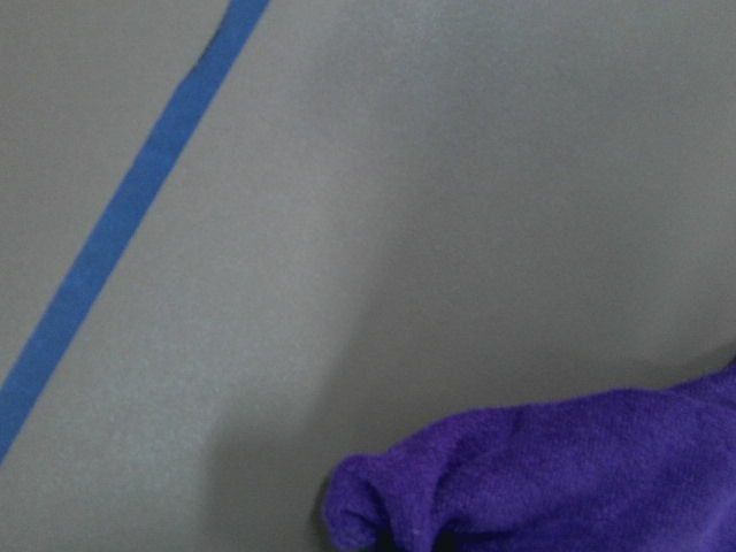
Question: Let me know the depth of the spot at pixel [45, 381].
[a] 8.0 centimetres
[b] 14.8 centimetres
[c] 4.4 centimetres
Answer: [b] 14.8 centimetres

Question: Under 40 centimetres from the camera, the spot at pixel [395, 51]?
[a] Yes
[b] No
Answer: [a] Yes

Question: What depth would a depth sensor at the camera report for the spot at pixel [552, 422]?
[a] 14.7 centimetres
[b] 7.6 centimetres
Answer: [a] 14.7 centimetres

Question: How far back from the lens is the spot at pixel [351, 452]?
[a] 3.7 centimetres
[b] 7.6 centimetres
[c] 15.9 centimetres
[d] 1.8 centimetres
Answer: [c] 15.9 centimetres

